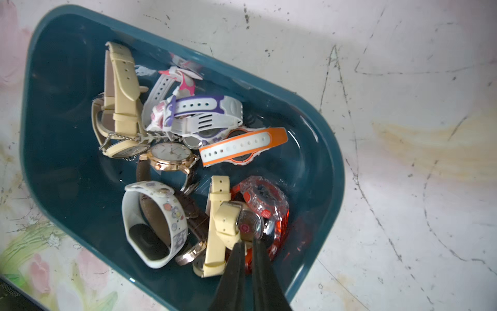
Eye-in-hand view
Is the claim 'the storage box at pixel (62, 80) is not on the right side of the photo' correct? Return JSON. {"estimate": "yes"}
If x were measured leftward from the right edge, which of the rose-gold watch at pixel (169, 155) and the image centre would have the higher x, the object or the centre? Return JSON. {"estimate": "the object"}
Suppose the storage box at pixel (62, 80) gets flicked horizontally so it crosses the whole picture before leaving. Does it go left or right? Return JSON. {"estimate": "right"}
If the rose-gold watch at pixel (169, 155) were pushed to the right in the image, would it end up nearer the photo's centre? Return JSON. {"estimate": "yes"}
